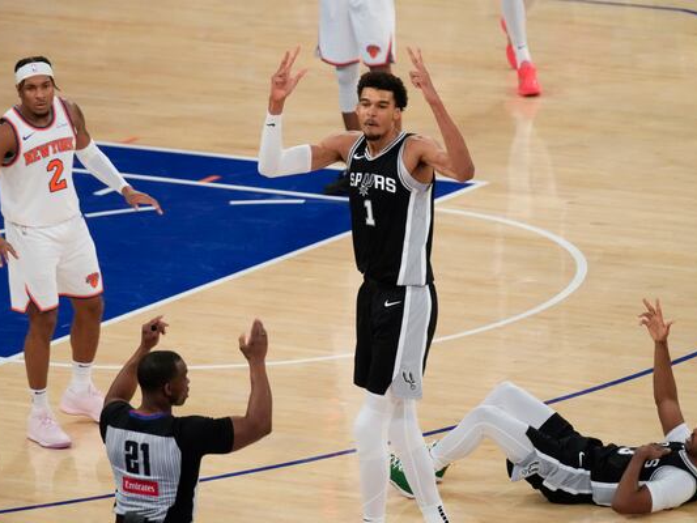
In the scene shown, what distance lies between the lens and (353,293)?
82.0ft

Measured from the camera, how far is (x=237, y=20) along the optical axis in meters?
41.8

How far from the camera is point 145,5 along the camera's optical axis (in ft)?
142

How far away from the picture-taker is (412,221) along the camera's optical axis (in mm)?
16710

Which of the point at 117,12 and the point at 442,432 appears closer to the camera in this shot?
the point at 442,432

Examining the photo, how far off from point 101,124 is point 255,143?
204 cm

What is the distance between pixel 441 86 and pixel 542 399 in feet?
48.9

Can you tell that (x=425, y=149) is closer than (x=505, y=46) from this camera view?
Yes

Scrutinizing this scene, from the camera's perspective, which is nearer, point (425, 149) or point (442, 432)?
point (425, 149)

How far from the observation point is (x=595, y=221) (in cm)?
2767

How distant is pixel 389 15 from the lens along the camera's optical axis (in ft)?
99.4

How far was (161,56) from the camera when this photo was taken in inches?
1507

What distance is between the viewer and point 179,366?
1418 cm

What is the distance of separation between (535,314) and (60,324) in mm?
3160

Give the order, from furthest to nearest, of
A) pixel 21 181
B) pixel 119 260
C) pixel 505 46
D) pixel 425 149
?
pixel 505 46, pixel 119 260, pixel 21 181, pixel 425 149

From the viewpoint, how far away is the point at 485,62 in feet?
124

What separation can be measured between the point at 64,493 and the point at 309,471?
4.44 ft

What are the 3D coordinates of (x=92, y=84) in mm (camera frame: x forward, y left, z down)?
(36192, 2588, -1789)

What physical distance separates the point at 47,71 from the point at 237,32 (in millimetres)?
20937

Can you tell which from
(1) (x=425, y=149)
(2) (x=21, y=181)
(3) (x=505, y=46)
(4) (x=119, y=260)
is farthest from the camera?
(3) (x=505, y=46)

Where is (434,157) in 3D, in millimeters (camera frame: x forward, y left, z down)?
(16399, -395, -476)

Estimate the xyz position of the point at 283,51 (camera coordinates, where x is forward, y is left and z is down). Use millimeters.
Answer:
(38676, 705, -2265)

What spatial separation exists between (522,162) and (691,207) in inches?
107
